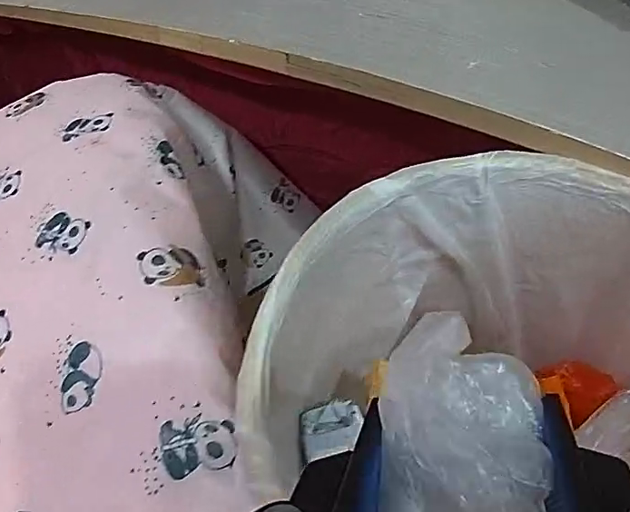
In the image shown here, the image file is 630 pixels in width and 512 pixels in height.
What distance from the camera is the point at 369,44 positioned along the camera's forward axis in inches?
12.86

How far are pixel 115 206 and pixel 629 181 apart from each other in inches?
10.78

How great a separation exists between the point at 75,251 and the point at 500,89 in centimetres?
24.8

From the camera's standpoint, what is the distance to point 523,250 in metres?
0.312

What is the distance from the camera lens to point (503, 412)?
10.4 cm

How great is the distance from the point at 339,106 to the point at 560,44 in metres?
0.159

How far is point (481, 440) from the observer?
0.101 meters

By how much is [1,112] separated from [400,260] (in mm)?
331

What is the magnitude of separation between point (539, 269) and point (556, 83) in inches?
4.47

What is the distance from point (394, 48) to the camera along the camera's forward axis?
32.2 centimetres

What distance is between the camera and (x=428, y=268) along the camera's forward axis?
1.046 feet

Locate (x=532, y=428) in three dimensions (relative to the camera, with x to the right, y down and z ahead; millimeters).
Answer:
(43, 35, 103)

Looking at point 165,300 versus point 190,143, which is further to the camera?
point 190,143

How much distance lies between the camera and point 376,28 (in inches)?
13.36

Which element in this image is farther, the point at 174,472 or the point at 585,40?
the point at 585,40

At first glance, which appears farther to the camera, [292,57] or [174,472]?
[292,57]

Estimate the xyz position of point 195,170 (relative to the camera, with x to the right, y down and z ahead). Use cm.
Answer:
(-8.5, -5.9, 38.2)

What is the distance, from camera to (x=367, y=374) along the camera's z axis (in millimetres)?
337

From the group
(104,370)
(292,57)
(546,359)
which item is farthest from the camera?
(546,359)

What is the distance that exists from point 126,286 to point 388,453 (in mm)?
189

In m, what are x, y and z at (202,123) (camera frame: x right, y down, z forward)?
(-0.094, -0.104, 0.438)

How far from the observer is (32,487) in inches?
8.23

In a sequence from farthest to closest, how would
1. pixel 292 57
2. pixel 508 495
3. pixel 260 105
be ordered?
pixel 260 105 > pixel 292 57 > pixel 508 495
